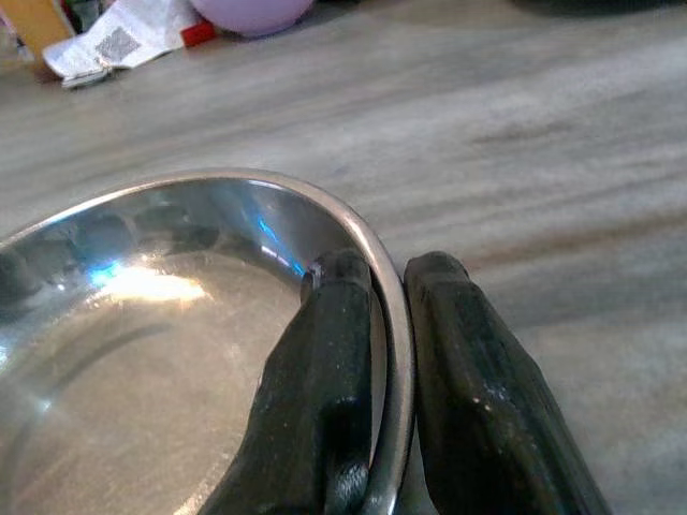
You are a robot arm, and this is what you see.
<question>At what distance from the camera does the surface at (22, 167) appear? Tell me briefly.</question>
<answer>The surface at (22, 167) is at a depth of 27.8 centimeters.</answer>
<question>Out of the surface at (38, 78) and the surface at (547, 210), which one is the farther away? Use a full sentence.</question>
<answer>Of the surface at (38, 78) and the surface at (547, 210), the one farther from the camera is the surface at (38, 78).</answer>
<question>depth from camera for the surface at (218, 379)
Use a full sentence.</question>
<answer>From the viewpoint of this photo, the surface at (218, 379) is 13.1 centimeters away.</answer>
